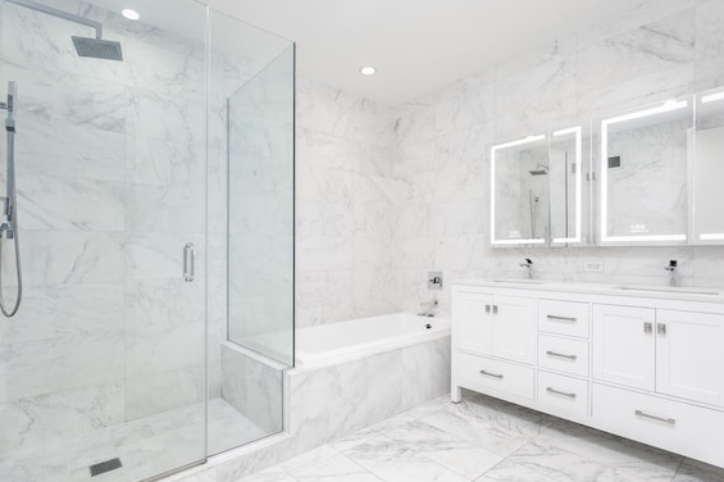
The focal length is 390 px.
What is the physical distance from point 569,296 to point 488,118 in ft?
5.34

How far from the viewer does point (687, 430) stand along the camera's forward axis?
5.72 ft

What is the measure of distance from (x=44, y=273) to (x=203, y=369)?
880 millimetres

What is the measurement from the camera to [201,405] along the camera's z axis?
6.58ft

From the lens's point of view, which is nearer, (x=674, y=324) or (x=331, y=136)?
(x=674, y=324)

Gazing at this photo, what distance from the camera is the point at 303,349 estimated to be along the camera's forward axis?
3011 mm

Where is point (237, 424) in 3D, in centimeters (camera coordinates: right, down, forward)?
(-69, 103, 216)

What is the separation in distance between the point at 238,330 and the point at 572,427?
216 cm

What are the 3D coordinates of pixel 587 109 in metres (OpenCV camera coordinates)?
(1.49, -0.87, 2.58)

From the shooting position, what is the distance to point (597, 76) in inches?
99.6

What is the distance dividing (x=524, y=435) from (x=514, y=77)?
98.3 inches

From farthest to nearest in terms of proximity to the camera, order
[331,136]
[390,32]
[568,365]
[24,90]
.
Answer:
[331,136] → [390,32] → [568,365] → [24,90]

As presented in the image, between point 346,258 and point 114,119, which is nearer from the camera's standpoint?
point 114,119

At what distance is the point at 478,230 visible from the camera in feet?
10.5

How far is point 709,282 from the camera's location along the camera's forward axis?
6.78 feet

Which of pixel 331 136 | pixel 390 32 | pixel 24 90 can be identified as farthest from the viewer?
pixel 331 136

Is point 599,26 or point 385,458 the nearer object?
point 385,458

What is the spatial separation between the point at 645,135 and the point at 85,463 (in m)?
3.36

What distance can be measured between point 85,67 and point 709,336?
10.4ft

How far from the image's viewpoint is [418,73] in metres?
3.25

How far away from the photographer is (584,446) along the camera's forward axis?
2.13 m

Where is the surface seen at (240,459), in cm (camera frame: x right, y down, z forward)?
(-58, 105, 186)

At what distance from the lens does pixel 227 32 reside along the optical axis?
222 centimetres
